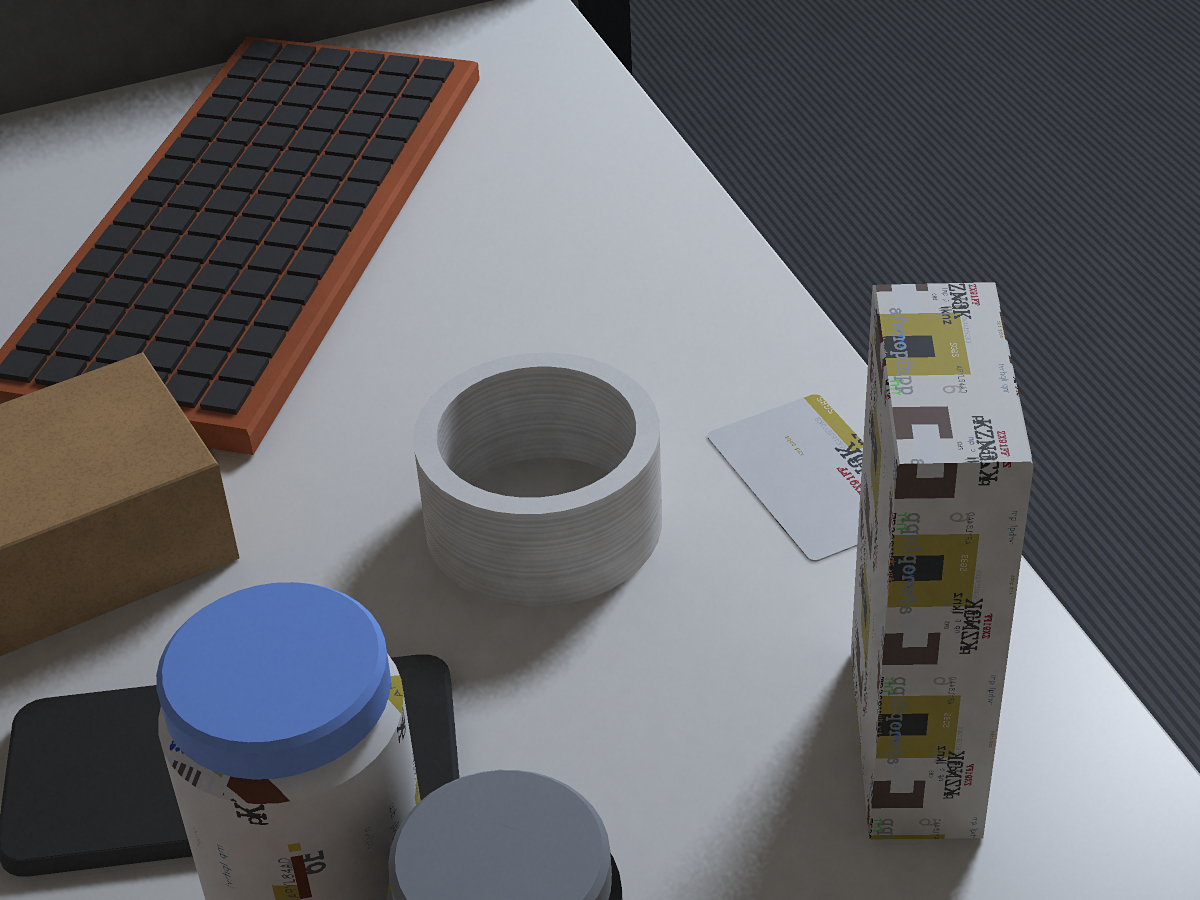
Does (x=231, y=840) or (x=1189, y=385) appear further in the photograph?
(x=1189, y=385)

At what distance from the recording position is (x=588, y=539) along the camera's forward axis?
742 millimetres

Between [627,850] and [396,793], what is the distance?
0.12m

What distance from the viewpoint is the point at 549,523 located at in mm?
731

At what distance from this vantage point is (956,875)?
25.96 inches

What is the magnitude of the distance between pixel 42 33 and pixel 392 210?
0.736 feet

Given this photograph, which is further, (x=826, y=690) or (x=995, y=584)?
(x=826, y=690)

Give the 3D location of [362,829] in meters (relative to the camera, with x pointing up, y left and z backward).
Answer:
(-0.107, 0.067, -0.566)

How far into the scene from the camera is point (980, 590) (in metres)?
0.59

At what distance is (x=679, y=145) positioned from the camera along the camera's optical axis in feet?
3.26

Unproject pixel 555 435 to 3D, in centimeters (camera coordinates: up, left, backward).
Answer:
(0.6, 1.8, -81.4)

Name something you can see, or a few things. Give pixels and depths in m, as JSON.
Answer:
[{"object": "keyboard", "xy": [246, 231], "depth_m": 0.923}, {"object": "box", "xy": [936, 556], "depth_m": 0.583}]

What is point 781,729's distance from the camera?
709mm

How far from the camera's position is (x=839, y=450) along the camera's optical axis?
817mm

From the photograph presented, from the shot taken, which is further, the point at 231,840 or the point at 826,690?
the point at 826,690

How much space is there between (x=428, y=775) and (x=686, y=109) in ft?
6.31

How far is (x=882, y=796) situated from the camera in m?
0.66

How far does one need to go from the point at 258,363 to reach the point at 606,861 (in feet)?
1.21
